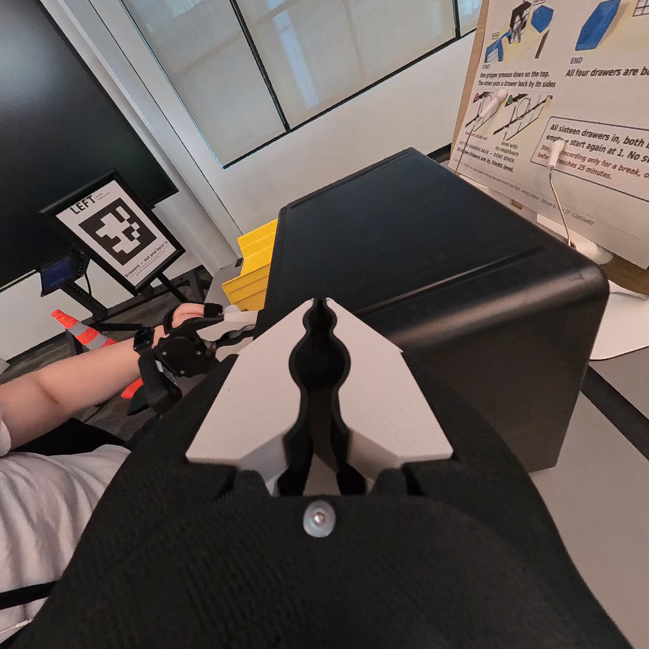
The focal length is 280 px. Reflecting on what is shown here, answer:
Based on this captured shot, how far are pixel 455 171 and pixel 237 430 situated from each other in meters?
0.423

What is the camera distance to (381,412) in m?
0.075

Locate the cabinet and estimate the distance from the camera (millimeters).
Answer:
(441, 265), 144 millimeters

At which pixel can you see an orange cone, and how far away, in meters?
(83,332), 1.710 meters

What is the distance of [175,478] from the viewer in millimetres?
60

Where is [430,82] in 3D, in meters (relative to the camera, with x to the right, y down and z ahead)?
(0.897, -2.053, 2.375)

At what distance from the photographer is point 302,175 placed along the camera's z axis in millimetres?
2705

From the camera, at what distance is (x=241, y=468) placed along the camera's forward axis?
6.3cm

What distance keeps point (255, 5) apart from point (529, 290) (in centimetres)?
308.3

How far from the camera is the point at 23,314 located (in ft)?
9.757

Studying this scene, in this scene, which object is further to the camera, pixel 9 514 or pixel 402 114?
pixel 402 114

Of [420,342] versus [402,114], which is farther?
[402,114]

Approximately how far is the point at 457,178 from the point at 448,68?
3.084 m

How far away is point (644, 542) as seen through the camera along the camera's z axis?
0.632ft

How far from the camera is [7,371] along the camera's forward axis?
333.7 cm

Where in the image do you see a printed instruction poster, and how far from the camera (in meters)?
(581, 110), 0.209 meters

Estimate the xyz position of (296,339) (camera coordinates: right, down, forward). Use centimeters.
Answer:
(-1.1, 0.6, 10.3)

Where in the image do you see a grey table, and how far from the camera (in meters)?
(603, 496), 0.215 meters

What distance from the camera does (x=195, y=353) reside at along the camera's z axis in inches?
15.27

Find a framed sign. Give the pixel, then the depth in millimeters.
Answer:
[115, 231], 876 millimeters

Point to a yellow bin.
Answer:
[252, 269]

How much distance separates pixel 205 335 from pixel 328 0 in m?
2.970

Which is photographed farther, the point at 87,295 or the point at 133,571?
the point at 87,295
